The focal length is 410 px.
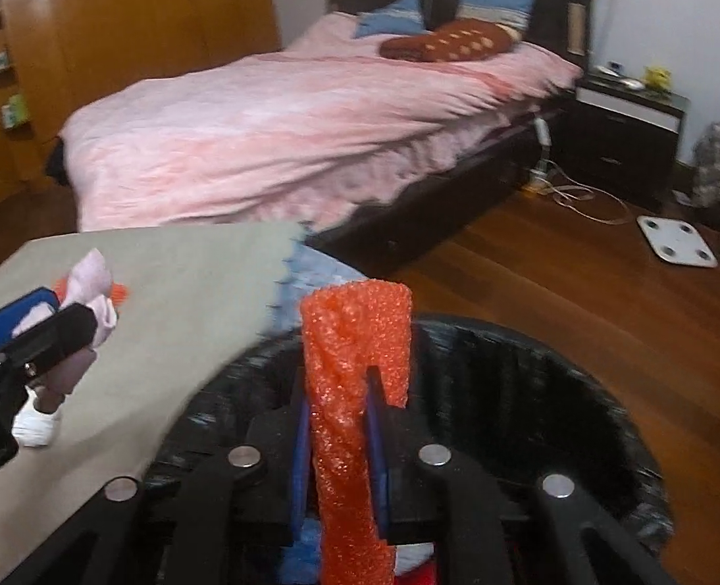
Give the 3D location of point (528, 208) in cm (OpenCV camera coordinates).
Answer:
(65.0, -31.5, 143.2)

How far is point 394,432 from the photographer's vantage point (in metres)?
0.095

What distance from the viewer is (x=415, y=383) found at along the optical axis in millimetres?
351

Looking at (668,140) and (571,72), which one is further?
(571,72)

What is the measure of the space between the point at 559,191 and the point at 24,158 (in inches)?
145.62

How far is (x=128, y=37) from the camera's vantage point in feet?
7.524

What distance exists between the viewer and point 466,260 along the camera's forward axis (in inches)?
48.20

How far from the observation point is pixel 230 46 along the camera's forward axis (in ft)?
9.628

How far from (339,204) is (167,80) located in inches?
56.61

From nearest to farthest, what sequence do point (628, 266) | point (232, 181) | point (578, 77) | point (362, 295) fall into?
1. point (362, 295)
2. point (232, 181)
3. point (628, 266)
4. point (578, 77)

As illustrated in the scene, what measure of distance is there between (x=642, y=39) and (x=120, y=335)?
2126mm

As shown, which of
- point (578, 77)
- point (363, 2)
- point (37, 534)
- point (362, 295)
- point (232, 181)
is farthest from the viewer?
point (363, 2)

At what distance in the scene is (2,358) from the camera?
9.4 cm

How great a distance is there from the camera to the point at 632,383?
0.803m

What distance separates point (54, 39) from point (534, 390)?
3.427 m

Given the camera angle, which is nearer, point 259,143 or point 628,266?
point 259,143

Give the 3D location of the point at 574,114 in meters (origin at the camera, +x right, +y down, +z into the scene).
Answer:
(0.922, -0.737, 1.415)

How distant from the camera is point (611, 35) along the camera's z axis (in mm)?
1327

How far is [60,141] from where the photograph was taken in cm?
145.5

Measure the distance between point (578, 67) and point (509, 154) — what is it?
75.1 cm

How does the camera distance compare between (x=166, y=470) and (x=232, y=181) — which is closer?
(x=166, y=470)

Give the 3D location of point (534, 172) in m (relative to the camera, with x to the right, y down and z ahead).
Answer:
(0.733, -0.491, 1.520)

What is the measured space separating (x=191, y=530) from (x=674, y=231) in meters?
1.740
